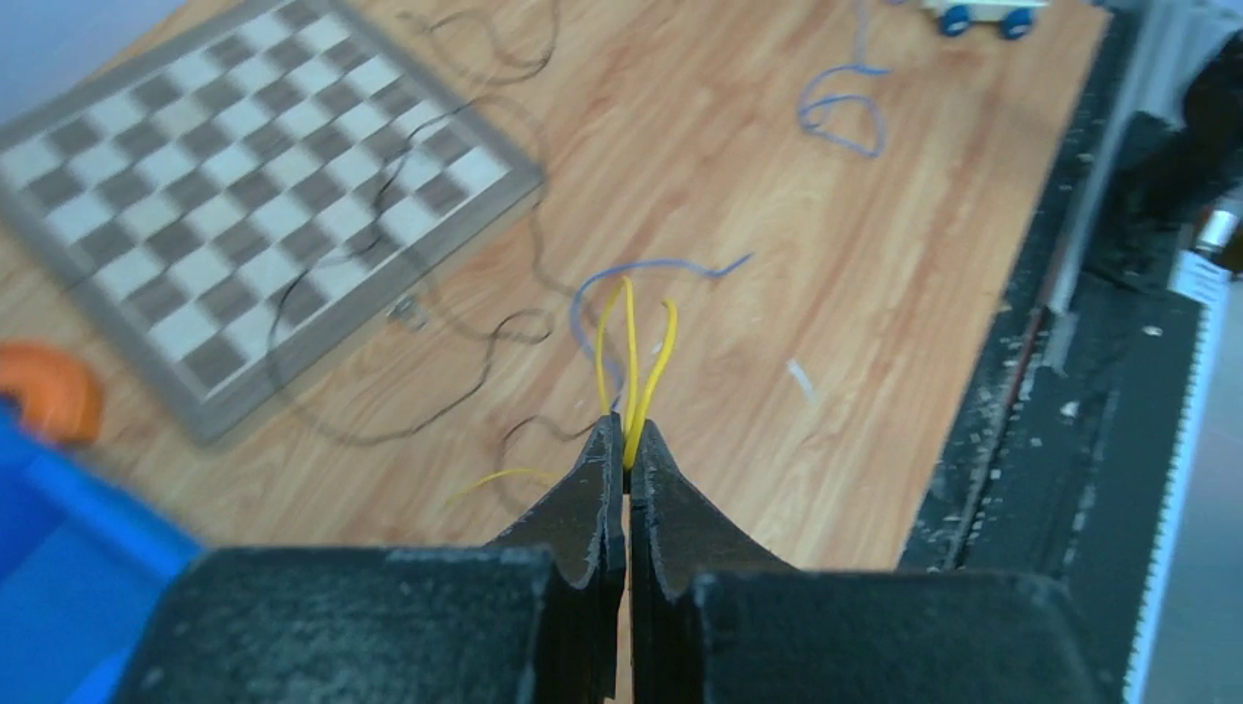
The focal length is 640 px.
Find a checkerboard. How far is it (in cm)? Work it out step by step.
Pixel: (195, 175)
Endpoints: (82, 305), (404, 56)
Size in the image = sqrt((404 - 82)^2 + (305 - 56)^2) = 407 px
True size: about 28.3 cm
Depth = focal length * true size / size in the image = 640 * 28.3 / 407 = 44.5 cm
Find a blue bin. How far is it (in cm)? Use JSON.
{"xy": [93, 553], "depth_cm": 36.8}
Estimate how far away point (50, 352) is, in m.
0.395
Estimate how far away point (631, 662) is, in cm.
8.1
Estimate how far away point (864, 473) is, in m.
0.438
